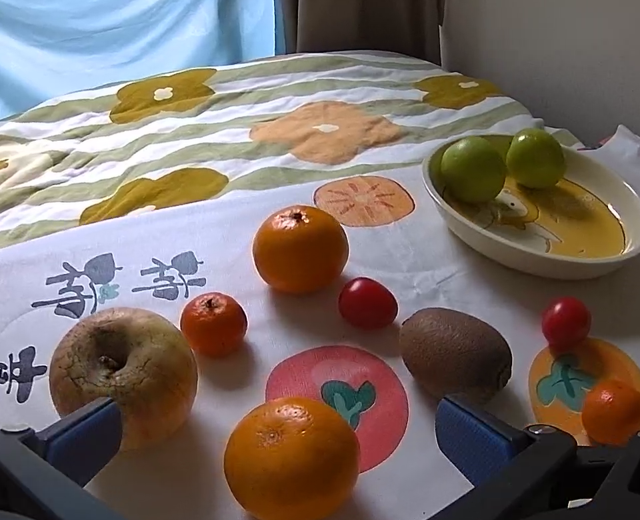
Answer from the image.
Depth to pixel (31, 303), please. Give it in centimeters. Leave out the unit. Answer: 32.0
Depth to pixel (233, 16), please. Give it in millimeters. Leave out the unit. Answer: 1508
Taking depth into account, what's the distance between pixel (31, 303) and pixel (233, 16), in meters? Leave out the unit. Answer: 1.463
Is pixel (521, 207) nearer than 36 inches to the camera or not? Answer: yes
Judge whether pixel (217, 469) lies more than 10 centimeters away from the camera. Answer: yes
